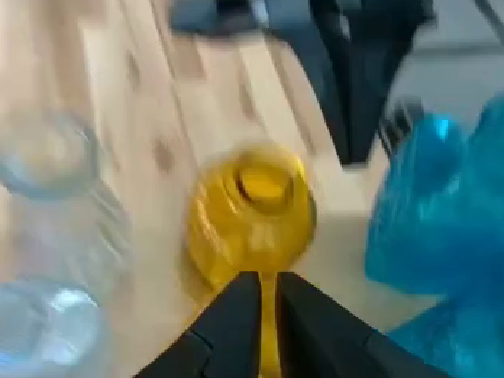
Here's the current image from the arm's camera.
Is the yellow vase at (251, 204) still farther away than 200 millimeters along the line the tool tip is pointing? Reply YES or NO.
NO
